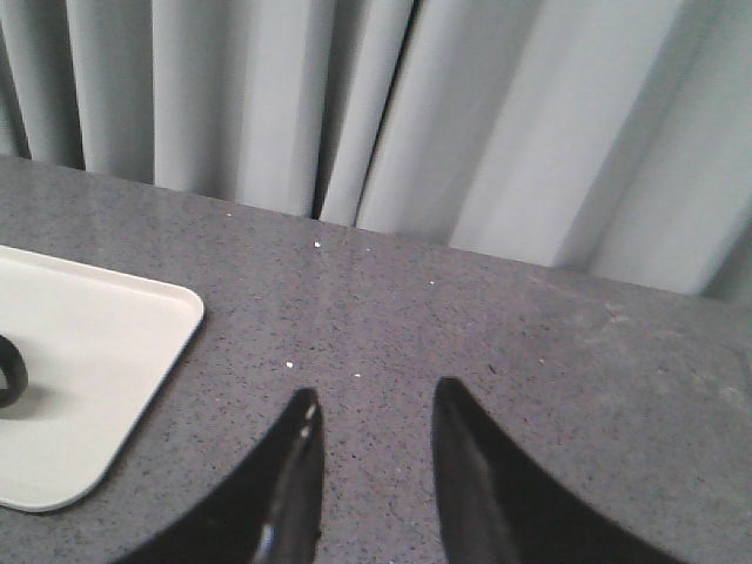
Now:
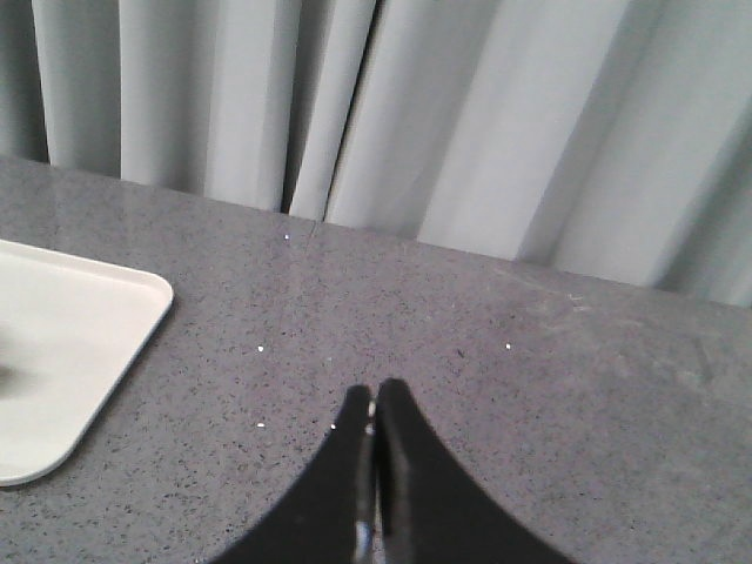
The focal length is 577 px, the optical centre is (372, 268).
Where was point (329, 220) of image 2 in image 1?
[360, 226]
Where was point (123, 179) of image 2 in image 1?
[157, 185]
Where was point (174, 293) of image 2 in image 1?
[205, 306]
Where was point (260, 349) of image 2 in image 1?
[289, 365]
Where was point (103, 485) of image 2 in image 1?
[135, 509]
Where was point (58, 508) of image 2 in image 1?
[90, 533]
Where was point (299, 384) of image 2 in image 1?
[327, 403]
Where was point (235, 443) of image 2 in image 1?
hidden
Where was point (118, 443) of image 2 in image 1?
[148, 465]
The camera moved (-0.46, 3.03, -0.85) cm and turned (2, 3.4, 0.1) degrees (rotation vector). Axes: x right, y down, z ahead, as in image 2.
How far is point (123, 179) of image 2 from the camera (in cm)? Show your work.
Match in image 1: (157, 185)
Lens distortion: small
Without the rotation = (157, 185) rotated by (-2, -3.4, -0.1) degrees = (118, 204)
Parallax in y = 204 − 179 = 25 px
Pixels from centre = 204 − 268 = -64 px
Depth = (focal length × move down − pixels from centre × move ahead) ÷ parallax = (577 × 3.03 − (-64) × (-0.85)) ÷ 25 = (1748.31 − 54.4) ÷ 25 = 1693.91 ÷ 25 = 67.8 cm
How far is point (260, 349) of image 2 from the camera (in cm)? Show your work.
Match in image 1: (289, 365)
Lens distortion: small
Without the rotation = (289, 365) rotated by (-2, -3.4, -0.1) degrees = (253, 387)
Parallax in y = 387 − 349 = 38 px
Pixels from centre = 387 − 268 = 119 px
Depth = (focal length × move down − pixels from centre × move ahead) ÷ parallax = (577 × 3.03 − 119 × (-0.85)) ÷ 38 = (1748.31 − (-101.15)) ÷ 38 = 1849.46 ÷ 38 = 48.7 cm
